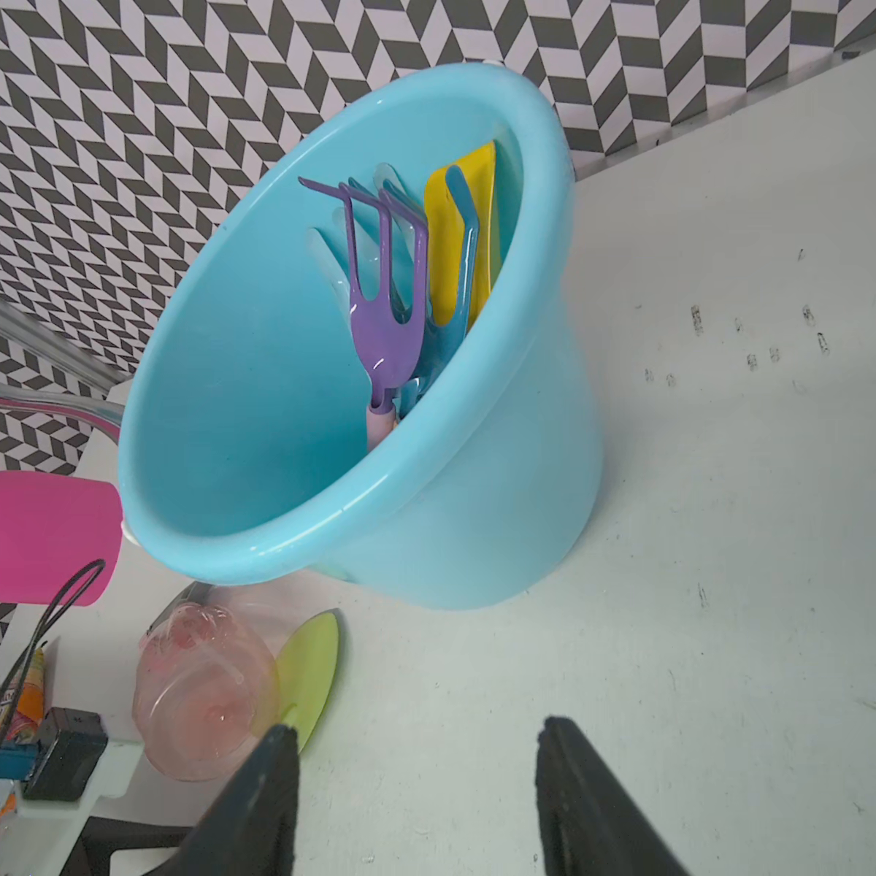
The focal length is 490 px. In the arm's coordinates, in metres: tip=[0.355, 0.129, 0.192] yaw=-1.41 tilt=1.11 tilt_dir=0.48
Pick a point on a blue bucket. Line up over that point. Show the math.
Blue bucket: pixel (446, 518)
Where the gripper would land: (606, 767)
Gap right in the image ≈ -0.014 m
Gap up in the image ≈ 0.069 m
Image right, in the arm's axes = (cos(yaw), sin(yaw)) = (cos(-1.41), sin(-1.41)) = (0.160, -0.987)
Image up, in the arm's axes = (-sin(yaw), cos(yaw)) = (0.987, 0.160)
Move = gap right * image right + gap up * image up = -0.014 * (0.160, -0.987) + 0.069 * (0.987, 0.160) = (0.066, 0.025) m
New position = tip + move = (0.355, 0.129) + (0.066, 0.025) = (0.421, 0.154) m
Length of the move = sqrt(0.066^2 + 0.025^2) = 0.071 m
Lined up before the move (within 0.02 m)? 0.071 >= 0.02, so no
